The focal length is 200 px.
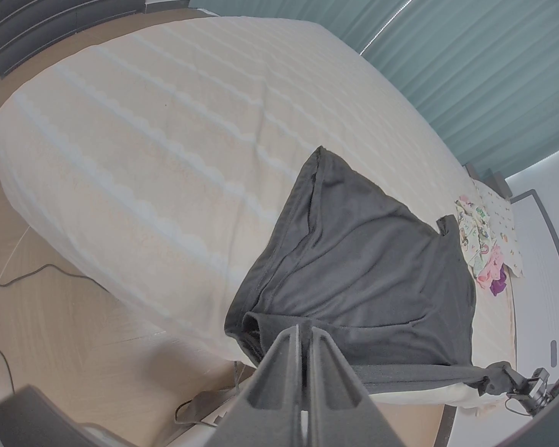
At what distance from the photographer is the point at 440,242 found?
0.40 meters

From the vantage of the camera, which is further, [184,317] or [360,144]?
[360,144]

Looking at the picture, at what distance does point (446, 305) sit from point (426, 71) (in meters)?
1.64

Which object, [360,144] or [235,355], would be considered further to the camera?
[360,144]

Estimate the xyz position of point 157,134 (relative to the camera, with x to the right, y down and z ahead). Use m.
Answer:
(-0.144, -0.103, 0.203)

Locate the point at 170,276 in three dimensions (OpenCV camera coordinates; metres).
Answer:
(-0.098, 0.046, 0.164)

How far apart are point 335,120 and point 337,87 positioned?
189 millimetres

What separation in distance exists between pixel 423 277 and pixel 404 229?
10.3 centimetres

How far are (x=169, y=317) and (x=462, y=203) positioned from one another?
3.035ft

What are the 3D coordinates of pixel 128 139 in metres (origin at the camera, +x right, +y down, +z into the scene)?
(-0.171, -0.094, 0.186)

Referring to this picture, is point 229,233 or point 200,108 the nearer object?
point 229,233

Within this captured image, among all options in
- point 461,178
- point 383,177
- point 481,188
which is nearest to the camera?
point 383,177

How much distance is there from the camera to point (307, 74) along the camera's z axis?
0.44 m

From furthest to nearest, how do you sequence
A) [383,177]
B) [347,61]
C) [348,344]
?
[347,61], [383,177], [348,344]

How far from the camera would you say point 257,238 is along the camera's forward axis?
21.2 cm

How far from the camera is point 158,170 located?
0.19 meters

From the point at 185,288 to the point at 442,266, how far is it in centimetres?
50.8

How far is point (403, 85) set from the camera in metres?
1.16

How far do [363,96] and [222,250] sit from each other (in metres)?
0.66

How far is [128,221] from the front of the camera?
0.528ft

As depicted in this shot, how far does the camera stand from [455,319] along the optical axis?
1.043 feet

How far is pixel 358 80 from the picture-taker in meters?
0.61

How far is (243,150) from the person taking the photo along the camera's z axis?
0.818ft
